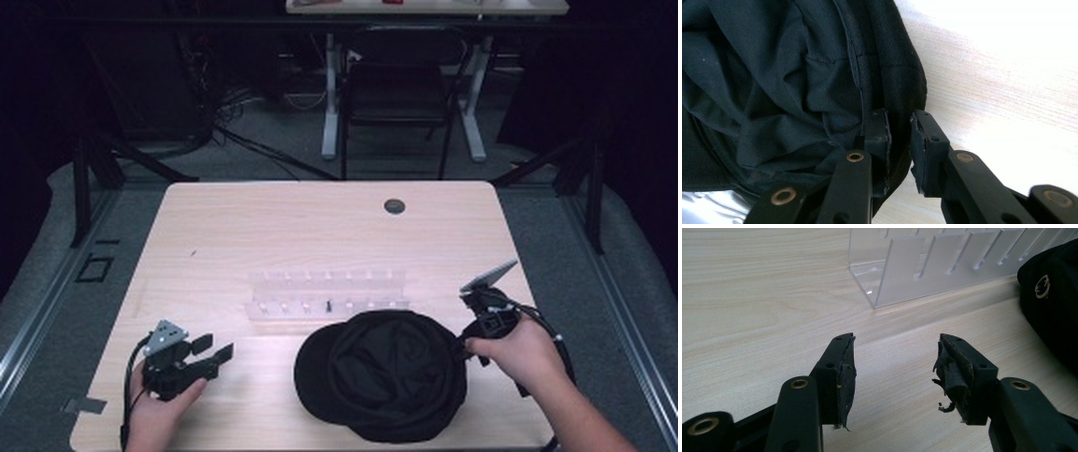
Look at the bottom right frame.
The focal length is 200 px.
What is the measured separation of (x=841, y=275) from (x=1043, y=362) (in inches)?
8.64

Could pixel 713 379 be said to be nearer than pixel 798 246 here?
Yes

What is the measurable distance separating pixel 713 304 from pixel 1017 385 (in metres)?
0.210

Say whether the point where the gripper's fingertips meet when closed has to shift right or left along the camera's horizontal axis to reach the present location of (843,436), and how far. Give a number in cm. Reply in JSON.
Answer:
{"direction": "left", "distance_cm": 3.2}

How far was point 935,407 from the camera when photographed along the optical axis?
0.149m

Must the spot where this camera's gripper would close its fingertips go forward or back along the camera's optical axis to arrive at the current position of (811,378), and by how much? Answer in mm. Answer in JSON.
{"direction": "back", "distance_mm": 41}

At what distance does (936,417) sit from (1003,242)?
175mm

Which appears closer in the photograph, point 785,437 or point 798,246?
point 785,437

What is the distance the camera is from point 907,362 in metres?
0.167

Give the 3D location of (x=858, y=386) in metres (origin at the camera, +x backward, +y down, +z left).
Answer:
(-0.147, 0.034, 0.016)

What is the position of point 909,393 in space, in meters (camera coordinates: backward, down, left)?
(-0.152, 0.039, -0.022)

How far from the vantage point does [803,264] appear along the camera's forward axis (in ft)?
0.694

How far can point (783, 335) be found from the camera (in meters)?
0.159

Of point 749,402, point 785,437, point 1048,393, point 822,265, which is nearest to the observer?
point 785,437

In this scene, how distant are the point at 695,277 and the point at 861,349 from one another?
6.20 inches

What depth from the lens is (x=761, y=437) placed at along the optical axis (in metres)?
0.060

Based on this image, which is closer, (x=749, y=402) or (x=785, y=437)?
(x=785, y=437)

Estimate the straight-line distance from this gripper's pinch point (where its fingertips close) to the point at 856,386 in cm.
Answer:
5.0

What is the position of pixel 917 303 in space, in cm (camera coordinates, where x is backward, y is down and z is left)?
(-21.0, -3.8, -3.9)

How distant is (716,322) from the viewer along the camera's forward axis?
0.154m

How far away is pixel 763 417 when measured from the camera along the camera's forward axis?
0.066m

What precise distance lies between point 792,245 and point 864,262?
0.084 meters

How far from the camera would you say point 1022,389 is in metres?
0.064

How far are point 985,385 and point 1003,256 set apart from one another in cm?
19.9

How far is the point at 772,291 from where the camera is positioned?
183 mm

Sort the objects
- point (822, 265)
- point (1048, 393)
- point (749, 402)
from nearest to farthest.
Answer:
1. point (749, 402)
2. point (1048, 393)
3. point (822, 265)

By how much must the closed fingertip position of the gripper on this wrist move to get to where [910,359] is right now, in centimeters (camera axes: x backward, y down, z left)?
(-5.5, 0.9, -1.6)
